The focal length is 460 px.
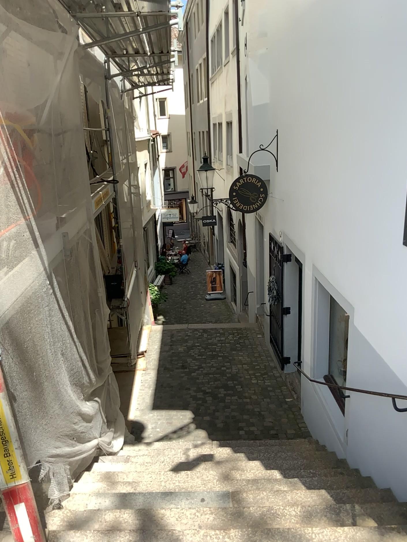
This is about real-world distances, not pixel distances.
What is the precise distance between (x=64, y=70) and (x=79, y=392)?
249 centimetres

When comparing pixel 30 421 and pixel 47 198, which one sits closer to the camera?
pixel 30 421

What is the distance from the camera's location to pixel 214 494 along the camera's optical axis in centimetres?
332

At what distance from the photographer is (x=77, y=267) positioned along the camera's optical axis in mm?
4079

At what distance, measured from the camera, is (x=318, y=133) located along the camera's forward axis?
14.7 feet

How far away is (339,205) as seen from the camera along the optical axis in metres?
3.99

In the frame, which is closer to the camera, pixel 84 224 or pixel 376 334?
pixel 376 334

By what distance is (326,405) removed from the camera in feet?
15.6

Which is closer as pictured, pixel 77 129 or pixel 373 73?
pixel 373 73

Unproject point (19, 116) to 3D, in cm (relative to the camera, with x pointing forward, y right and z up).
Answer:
(259, -104, 87)

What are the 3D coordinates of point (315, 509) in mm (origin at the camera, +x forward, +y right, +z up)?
(2869, 699, -1487)

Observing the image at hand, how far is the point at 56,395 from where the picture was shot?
3.12 meters

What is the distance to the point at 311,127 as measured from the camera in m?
4.70

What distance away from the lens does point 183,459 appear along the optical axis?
4.29 metres

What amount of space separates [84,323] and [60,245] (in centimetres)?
94

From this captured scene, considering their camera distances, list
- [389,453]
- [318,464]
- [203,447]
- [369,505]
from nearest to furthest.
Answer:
[369,505]
[389,453]
[318,464]
[203,447]

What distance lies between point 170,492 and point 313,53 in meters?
4.13

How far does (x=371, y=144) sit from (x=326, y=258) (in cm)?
150

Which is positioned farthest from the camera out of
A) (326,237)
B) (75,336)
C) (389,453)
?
(326,237)

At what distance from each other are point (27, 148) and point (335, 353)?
3247 millimetres

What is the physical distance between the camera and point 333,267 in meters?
4.31

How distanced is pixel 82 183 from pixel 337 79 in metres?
2.50

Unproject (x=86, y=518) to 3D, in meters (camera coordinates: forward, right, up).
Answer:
(2.90, -0.74, -1.56)
